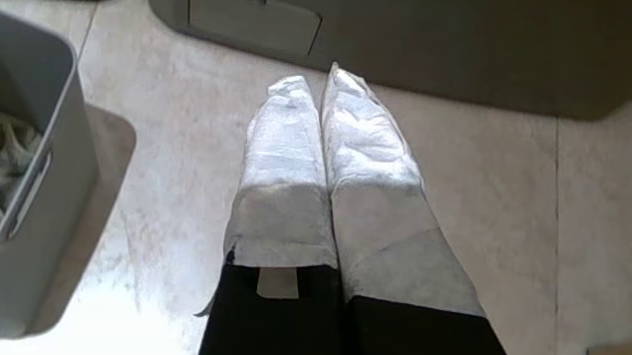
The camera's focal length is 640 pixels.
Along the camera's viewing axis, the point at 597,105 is 34.5 inches out.
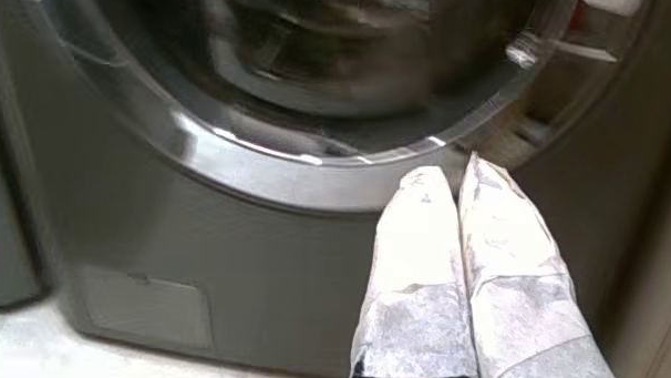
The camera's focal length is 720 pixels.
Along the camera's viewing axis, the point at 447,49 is 24.8 inches out.
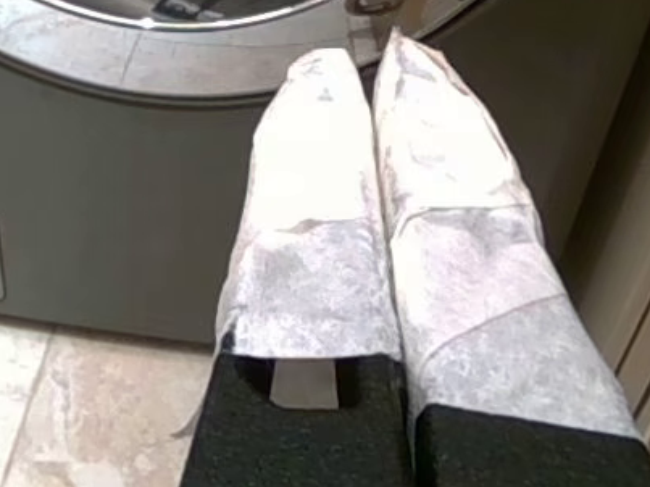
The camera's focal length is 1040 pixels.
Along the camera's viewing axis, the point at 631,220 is 32.8 inches out.
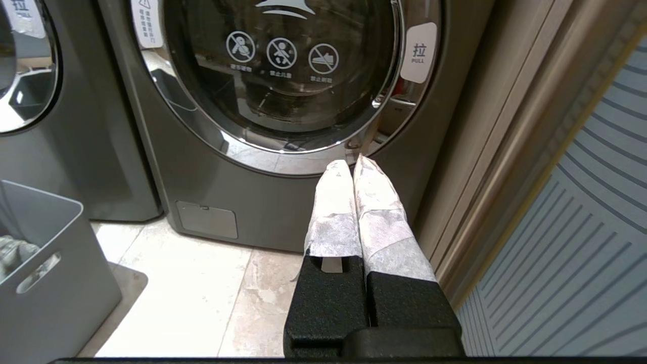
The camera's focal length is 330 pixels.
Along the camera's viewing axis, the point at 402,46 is 22.2 inches out.
